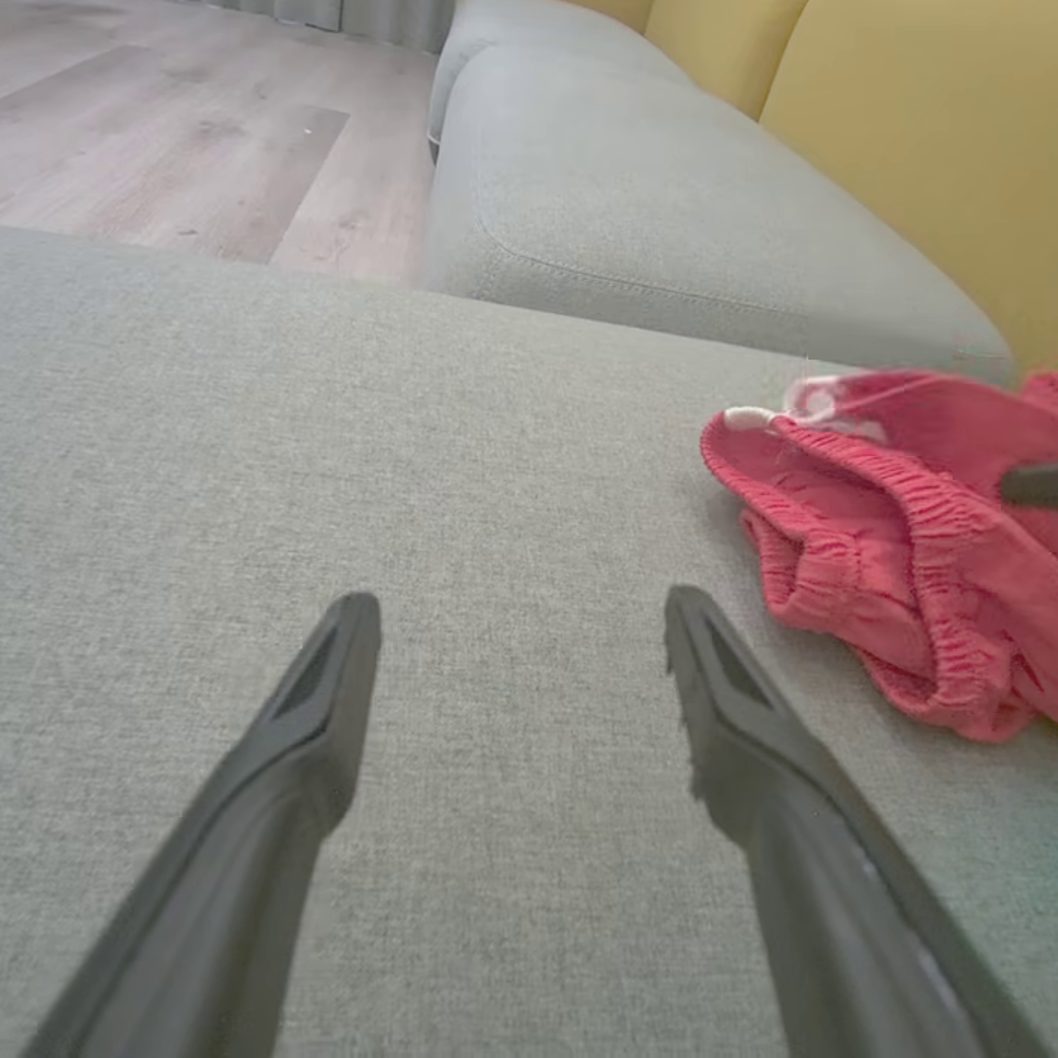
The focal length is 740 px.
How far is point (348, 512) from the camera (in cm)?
24.0
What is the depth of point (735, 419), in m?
0.26
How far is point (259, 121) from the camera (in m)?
1.88
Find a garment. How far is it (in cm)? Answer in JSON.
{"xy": [985, 577], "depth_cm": 21.1}
